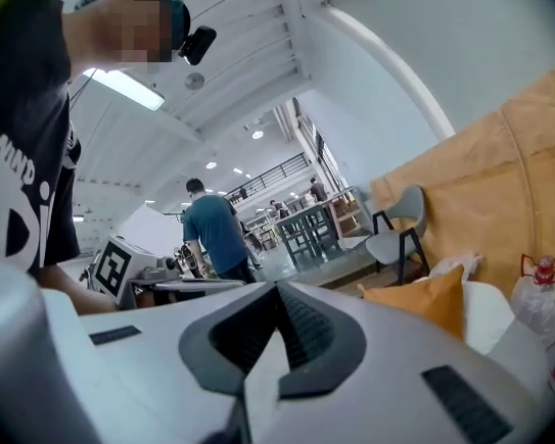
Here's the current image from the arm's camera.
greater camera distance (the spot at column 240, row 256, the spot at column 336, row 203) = the spot at column 336, row 203
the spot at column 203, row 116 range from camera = 1.85 m
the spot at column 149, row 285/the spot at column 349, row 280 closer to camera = the spot at column 149, row 285
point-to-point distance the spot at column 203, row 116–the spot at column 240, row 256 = 2.06 m
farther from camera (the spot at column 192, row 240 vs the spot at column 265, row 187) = the spot at column 265, row 187
